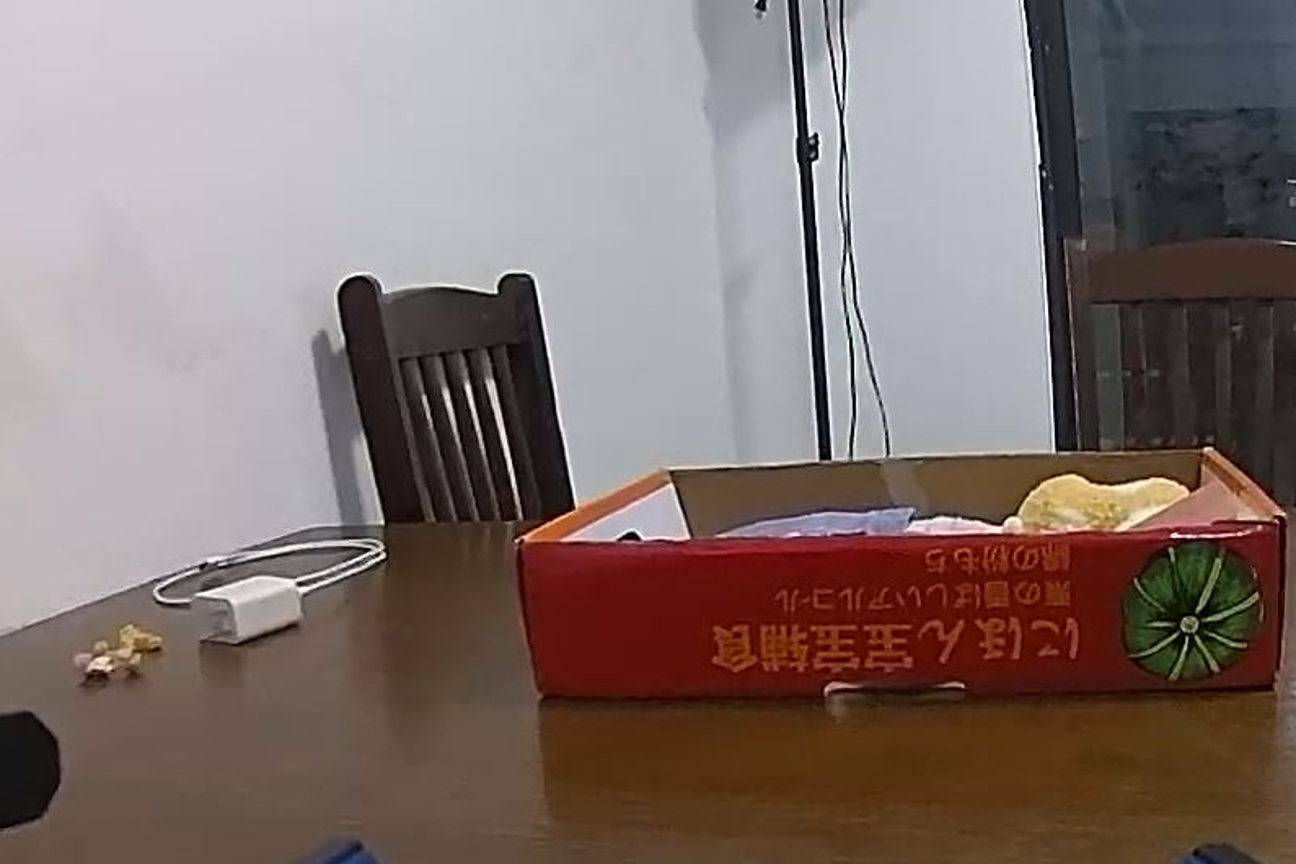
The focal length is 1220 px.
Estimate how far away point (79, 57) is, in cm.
78.7
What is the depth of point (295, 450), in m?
1.100
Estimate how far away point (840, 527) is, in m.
0.671
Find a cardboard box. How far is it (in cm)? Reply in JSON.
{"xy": [638, 587], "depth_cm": 51.4}
